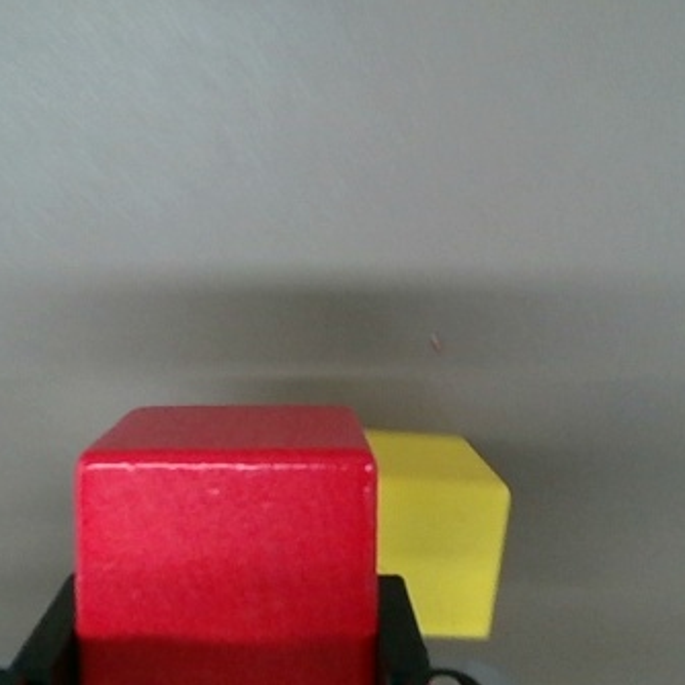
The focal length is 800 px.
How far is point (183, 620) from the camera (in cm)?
13.0
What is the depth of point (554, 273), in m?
0.268
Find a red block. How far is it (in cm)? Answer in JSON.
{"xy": [226, 565], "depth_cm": 13.0}
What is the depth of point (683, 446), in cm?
28.0
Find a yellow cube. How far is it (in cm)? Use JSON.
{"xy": [448, 530], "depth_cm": 21.5}
